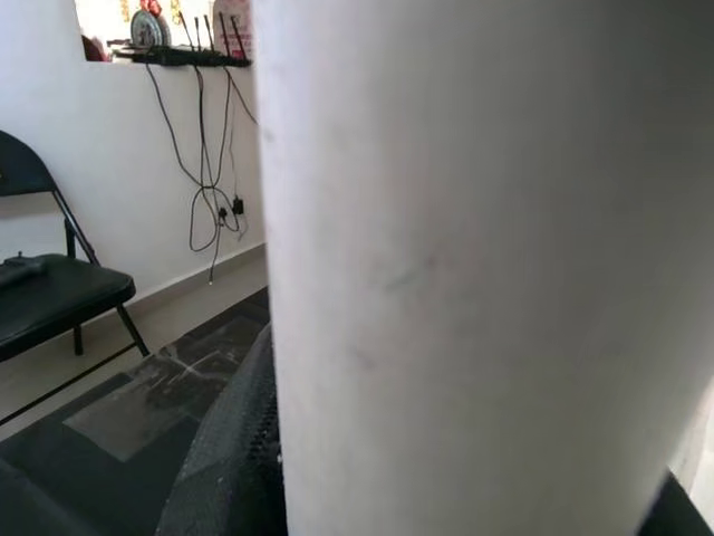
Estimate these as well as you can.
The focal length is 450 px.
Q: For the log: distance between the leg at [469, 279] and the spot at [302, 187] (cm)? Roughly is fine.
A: about 2 centimetres
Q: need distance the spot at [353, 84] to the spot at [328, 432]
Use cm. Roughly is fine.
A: about 4 centimetres
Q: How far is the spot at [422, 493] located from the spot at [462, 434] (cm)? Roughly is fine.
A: about 1 centimetre
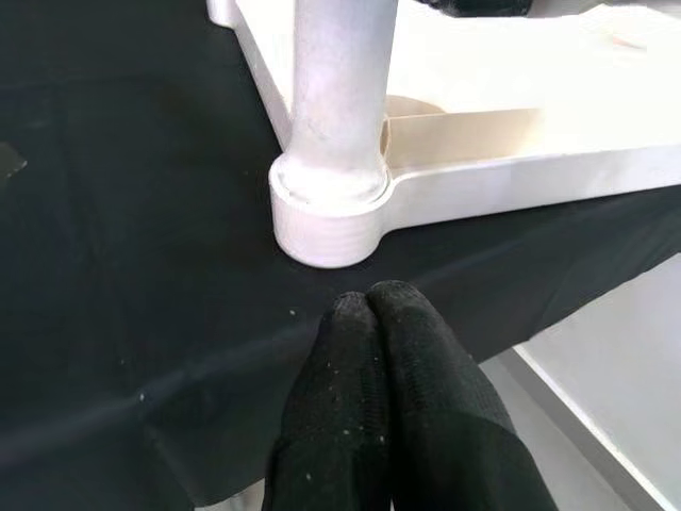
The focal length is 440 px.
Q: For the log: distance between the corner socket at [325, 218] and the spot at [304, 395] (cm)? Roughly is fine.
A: about 13 centimetres
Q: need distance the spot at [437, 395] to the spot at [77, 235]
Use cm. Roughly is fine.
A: about 22 centimetres
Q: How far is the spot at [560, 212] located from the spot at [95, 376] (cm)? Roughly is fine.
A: about 26 centimetres
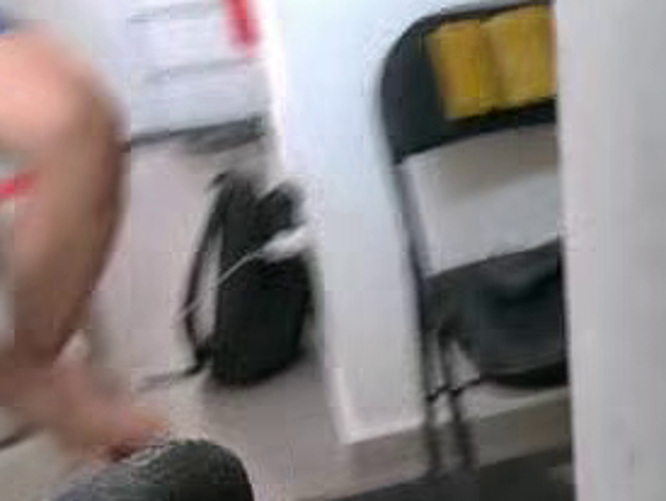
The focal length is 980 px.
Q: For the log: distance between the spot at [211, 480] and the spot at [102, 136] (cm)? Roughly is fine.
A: about 109 centimetres
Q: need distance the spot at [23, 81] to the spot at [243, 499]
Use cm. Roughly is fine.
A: about 108 centimetres
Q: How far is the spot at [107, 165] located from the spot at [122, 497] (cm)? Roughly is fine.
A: about 110 centimetres
